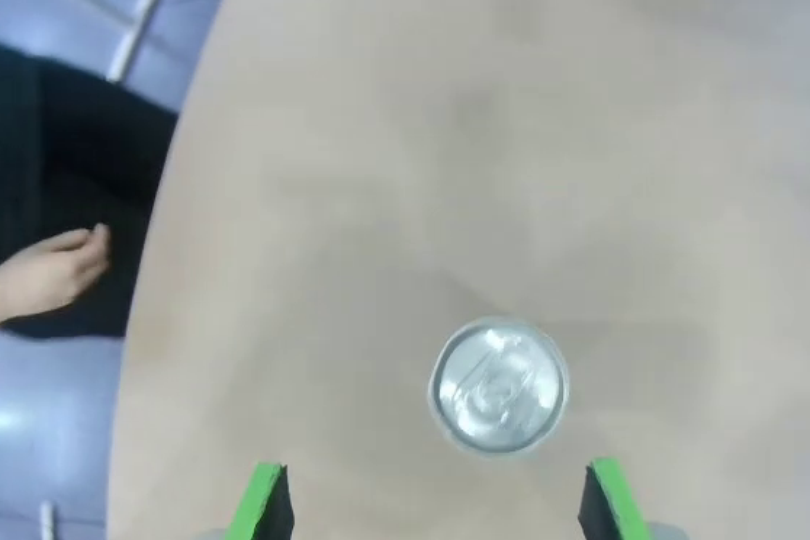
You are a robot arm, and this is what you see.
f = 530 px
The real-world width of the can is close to 52 millimetres.
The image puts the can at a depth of 195 millimetres.
